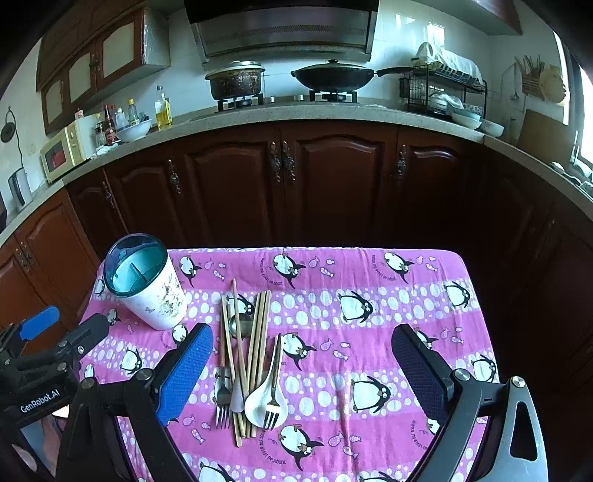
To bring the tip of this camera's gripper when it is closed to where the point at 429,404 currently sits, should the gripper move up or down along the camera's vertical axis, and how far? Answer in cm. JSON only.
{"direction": "down", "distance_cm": 1.8}

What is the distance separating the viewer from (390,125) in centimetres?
60.5

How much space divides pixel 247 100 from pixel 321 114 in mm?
418

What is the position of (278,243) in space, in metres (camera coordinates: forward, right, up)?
(0.933, -0.083, 0.085)

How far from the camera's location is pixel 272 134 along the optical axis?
0.645 m

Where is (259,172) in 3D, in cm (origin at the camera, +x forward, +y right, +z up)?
(73.6, -13.6, 31.3)

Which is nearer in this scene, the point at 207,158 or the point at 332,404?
the point at 332,404

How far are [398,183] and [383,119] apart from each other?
250 millimetres

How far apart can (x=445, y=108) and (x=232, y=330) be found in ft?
4.125

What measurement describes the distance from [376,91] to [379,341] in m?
1.250

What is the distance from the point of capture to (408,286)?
1.152ft

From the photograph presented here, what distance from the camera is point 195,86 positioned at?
2.906 feet

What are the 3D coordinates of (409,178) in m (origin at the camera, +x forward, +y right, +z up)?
(0.726, 0.404, 0.312)

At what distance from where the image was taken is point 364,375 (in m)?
0.271

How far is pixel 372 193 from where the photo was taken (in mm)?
777

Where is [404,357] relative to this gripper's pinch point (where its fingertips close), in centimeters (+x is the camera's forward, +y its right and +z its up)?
(-3.5, 4.9, -0.8)

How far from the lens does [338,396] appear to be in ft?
0.828

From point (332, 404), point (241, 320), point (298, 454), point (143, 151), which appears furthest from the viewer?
point (143, 151)

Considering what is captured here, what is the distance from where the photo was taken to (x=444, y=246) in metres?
0.918

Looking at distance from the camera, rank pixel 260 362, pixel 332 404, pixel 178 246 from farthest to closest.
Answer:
pixel 178 246 > pixel 260 362 > pixel 332 404

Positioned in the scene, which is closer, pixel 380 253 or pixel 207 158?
pixel 380 253

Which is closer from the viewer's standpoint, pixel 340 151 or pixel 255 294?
pixel 255 294

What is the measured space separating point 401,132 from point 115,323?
3.094 feet

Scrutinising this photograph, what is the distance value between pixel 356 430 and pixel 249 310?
0.802 ft

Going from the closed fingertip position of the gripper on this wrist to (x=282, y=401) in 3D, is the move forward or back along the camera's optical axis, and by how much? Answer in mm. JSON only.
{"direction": "forward", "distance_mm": 123}

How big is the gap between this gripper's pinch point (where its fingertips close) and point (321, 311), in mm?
230

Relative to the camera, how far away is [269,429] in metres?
0.223
